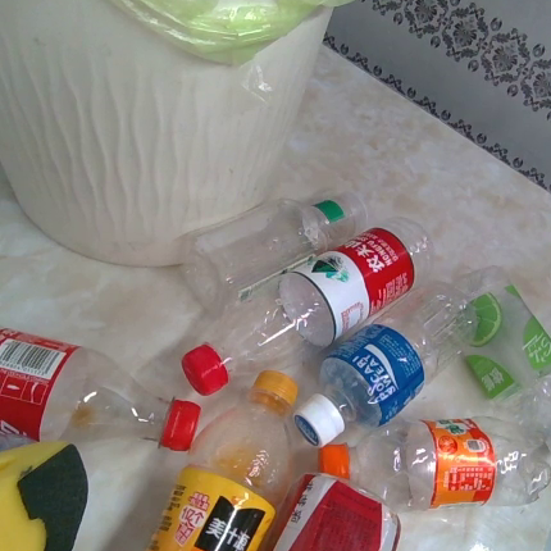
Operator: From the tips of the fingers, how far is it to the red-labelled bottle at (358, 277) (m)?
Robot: 0.284 metres.
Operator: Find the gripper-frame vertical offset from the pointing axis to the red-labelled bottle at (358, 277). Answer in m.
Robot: 0.085 metres down.
